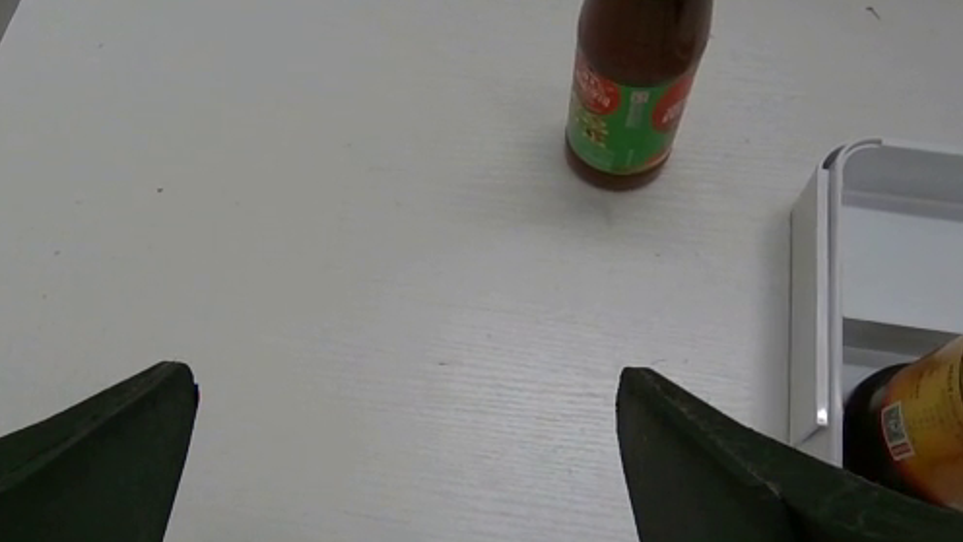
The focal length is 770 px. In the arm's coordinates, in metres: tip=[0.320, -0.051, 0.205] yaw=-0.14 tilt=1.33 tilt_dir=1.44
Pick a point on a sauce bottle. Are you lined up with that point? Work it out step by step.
Sauce bottle: pixel (643, 32)
Spot straight below the gripper: (440, 532)
Error right in the image ≈ 0.082 m
Error up in the image ≈ 0.164 m
Image right, in the arm's axes = (cos(yaw), sin(yaw)) = (cos(-0.14), sin(-0.14)) = (0.990, -0.140)
Image up, in the arm's axes = (-sin(yaw), cos(yaw)) = (0.140, 0.990)
Move = error right × image right + error up × image up = 0.082 × (0.990, -0.140) + 0.164 × (0.140, 0.990) = (0.104, 0.151) m
Goal = tip + move = (0.320, -0.051) + (0.104, 0.151) = (0.424, 0.100) m
Length of the move = √(0.104² + 0.151²) = 0.183 m
Lined up (within 0.02 m)? 0.183 ≥ 0.02, so no
